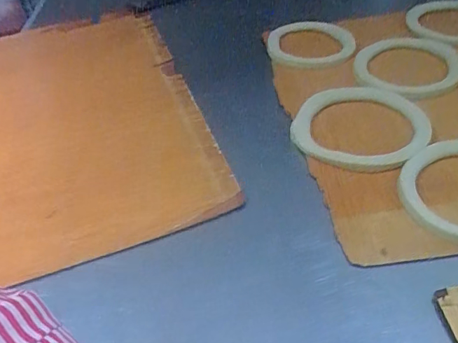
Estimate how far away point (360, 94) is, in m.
0.629
